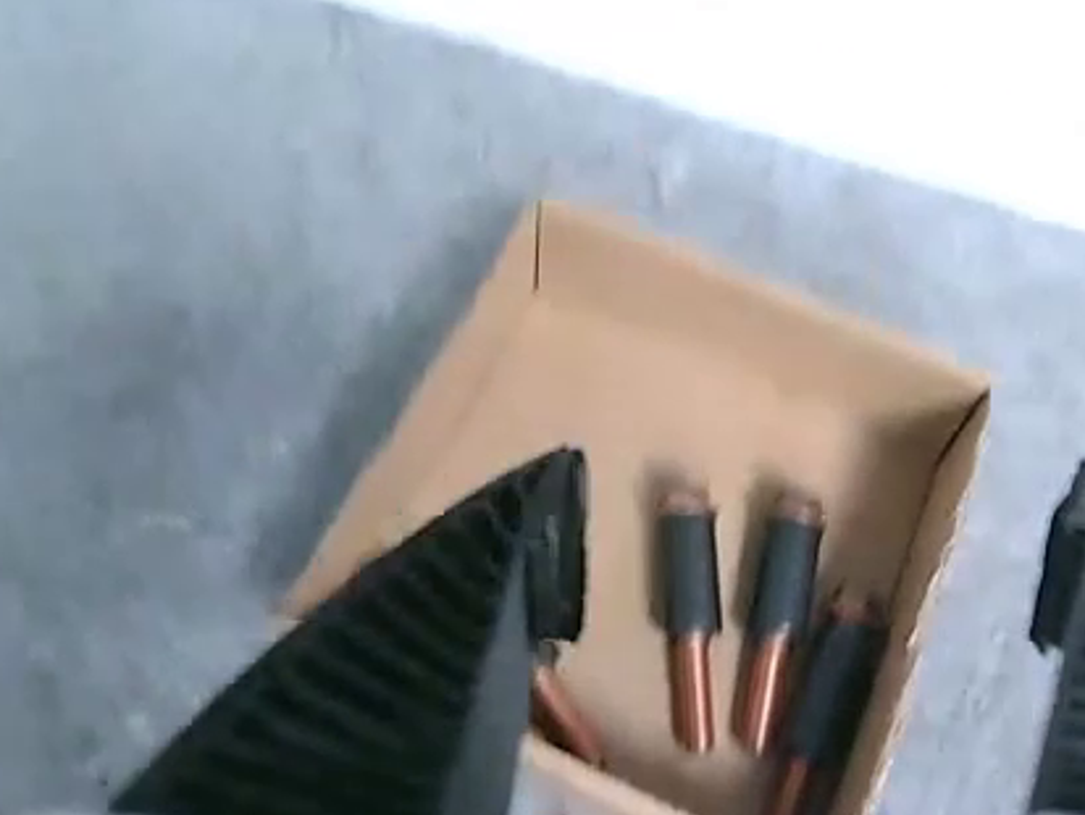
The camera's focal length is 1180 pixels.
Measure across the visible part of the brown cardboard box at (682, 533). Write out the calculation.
Physical size: about 15.5 cm
Opposite edges: (541, 776), (816, 304)
Size in the image = sqrt((816 - 541)^2 + (776 - 304)^2) = 546 px
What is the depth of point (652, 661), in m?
0.354
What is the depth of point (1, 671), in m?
0.336
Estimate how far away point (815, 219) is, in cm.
45.2
